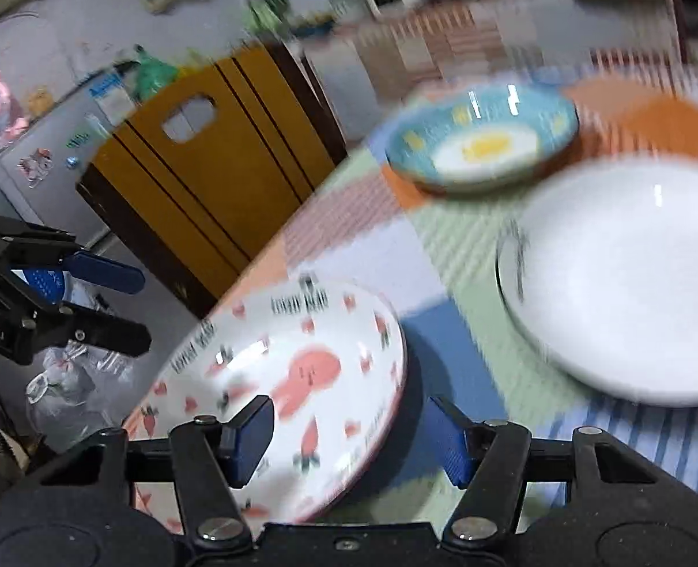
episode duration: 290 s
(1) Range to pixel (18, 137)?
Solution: around 92.2 centimetres
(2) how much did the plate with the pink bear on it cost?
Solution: can't tell from the photo
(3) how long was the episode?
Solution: 290 s
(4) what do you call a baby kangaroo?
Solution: a joey
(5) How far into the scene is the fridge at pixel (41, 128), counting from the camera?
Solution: around 95.5 centimetres
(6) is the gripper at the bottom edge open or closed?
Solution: It's open, with its two fingers well apart.
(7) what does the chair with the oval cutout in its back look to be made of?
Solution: wood
